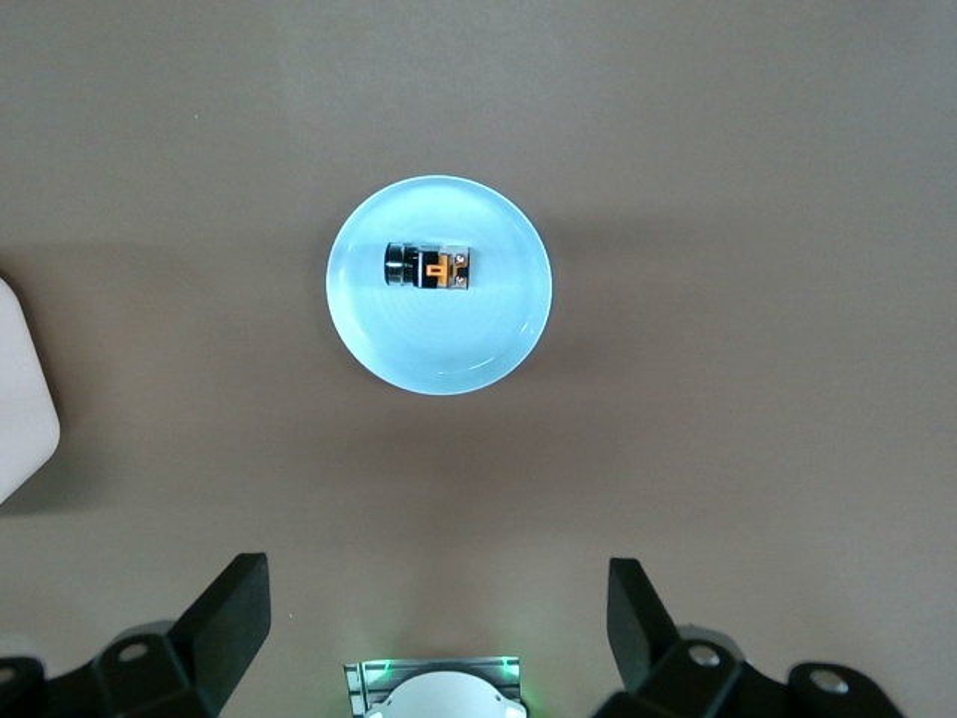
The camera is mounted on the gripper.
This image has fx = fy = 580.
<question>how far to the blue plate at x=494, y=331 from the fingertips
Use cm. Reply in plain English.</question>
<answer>The gap between the jaw tips and the blue plate at x=494, y=331 is about 35.1 cm.</answer>
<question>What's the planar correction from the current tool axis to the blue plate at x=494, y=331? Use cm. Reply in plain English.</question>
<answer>To line the gripper up with the blue plate at x=494, y=331 in its own frame, it should move 2.5 cm right and 4.6 cm up.</answer>
